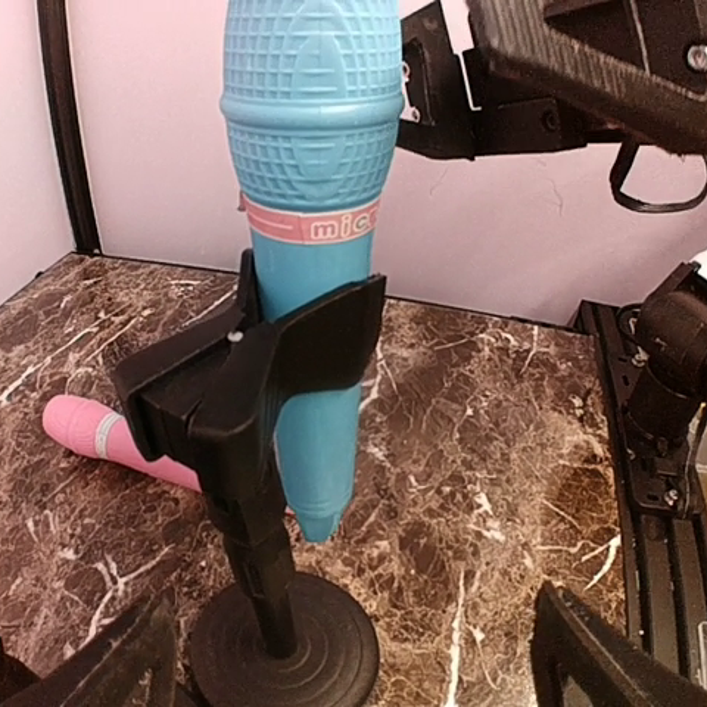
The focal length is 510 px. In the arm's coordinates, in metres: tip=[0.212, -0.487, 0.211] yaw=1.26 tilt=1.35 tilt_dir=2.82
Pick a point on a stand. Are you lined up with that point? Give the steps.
Stand: at (270, 589)
Spot straight below the gripper: below the image
Gap right in the image ≈ -0.029 m
Gap up in the image ≈ 0.046 m
Image right, in the arm's axes = (cos(yaw), sin(yaw)) = (cos(1.26), sin(1.26)) = (0.306, 0.952)
Image up, in the arm's axes = (-sin(yaw), cos(yaw)) = (-0.952, 0.306)
Move = gap right × image right + gap up × image up = -0.029 × (0.306, 0.952) + 0.046 × (-0.952, 0.306) = (-0.053, -0.014) m
Target = tip + move = (0.212, -0.487) + (-0.053, -0.014) = (0.159, -0.501) m
Distance to move = √((-0.053)² + (-0.014)²) = 0.055 m
Lined up (within 0.02 m)? 0.055 ≥ 0.02, so no
